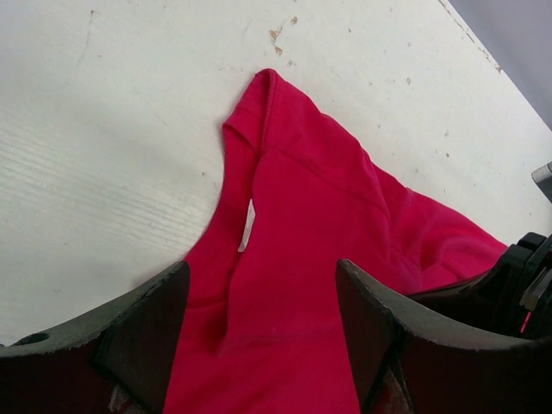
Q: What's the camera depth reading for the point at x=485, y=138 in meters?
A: 0.484 metres
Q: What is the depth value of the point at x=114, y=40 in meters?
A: 0.220 metres
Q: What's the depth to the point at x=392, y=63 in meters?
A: 0.378 metres
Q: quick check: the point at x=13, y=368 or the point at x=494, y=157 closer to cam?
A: The point at x=13, y=368
